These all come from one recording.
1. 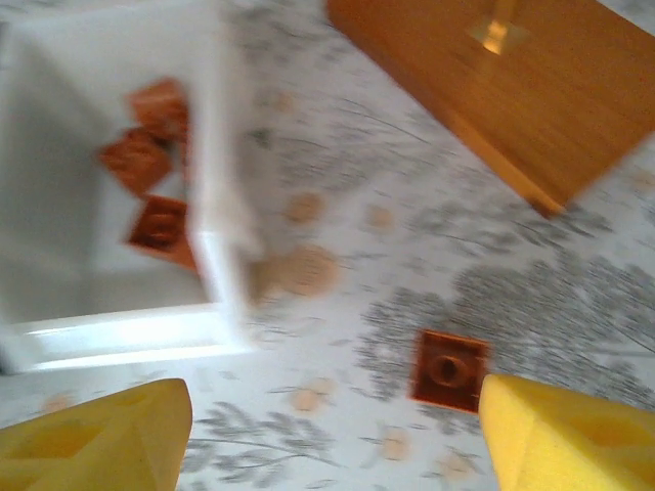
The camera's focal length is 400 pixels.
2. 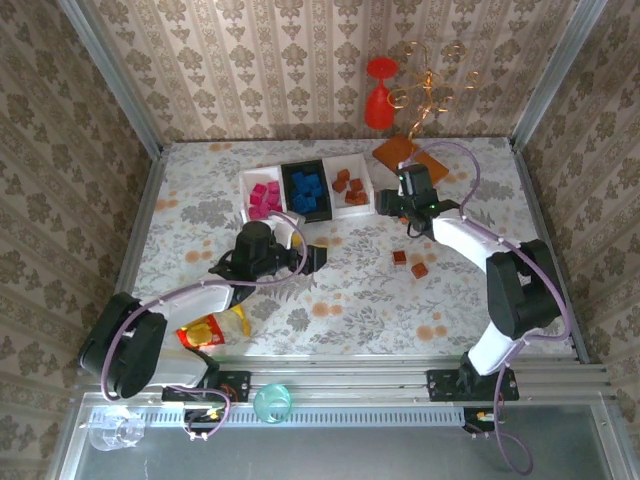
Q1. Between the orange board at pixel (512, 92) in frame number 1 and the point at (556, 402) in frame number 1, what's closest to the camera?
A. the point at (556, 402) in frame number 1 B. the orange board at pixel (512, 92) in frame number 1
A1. A. the point at (556, 402) in frame number 1

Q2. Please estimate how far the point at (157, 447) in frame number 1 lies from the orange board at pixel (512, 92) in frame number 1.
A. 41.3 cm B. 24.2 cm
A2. B. 24.2 cm

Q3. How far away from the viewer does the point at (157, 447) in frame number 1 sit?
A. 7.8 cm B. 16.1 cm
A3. A. 7.8 cm

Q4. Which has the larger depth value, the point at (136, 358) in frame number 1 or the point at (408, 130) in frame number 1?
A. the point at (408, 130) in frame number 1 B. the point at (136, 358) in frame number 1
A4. A. the point at (408, 130) in frame number 1

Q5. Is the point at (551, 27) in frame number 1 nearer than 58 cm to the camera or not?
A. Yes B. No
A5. A. Yes

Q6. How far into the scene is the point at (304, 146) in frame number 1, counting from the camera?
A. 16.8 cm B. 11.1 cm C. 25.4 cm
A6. C. 25.4 cm

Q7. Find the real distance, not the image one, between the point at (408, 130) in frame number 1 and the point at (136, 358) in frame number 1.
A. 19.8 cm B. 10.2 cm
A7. A. 19.8 cm

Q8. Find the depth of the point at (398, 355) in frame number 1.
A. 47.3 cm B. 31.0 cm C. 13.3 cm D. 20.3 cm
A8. D. 20.3 cm

